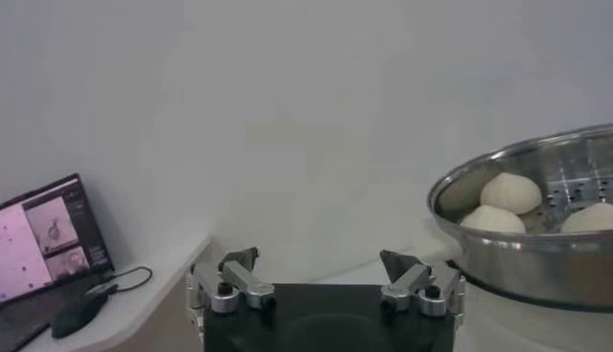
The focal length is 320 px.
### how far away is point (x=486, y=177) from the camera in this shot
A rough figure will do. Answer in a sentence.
That's 475 mm.

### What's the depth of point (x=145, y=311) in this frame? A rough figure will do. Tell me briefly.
Approximately 485 mm.

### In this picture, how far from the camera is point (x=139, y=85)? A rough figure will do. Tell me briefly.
708 mm.

